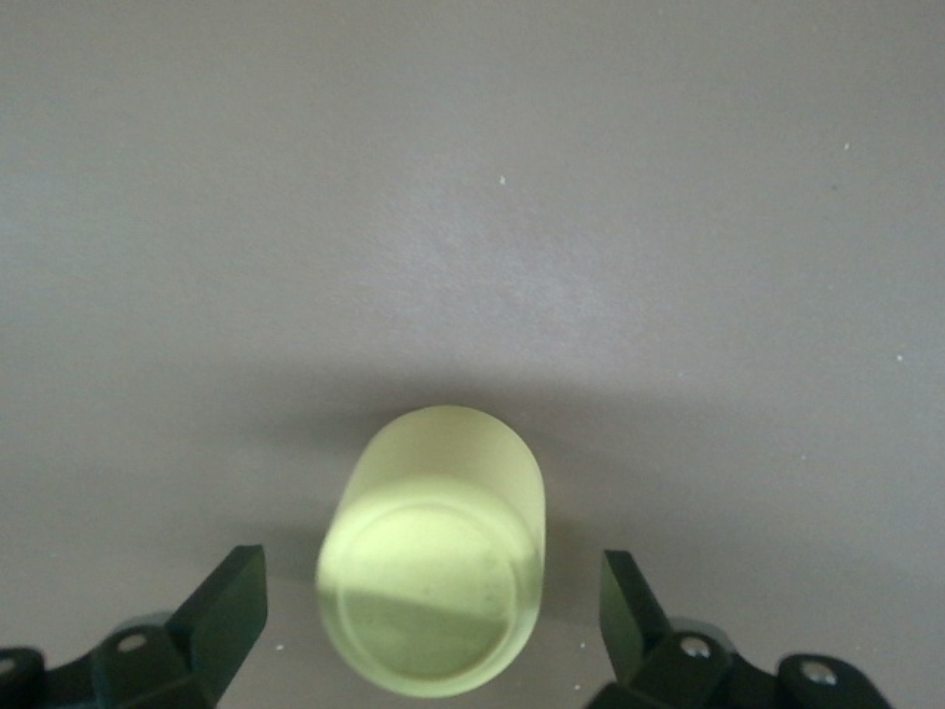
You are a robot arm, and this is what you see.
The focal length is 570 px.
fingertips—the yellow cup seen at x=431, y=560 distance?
29 mm
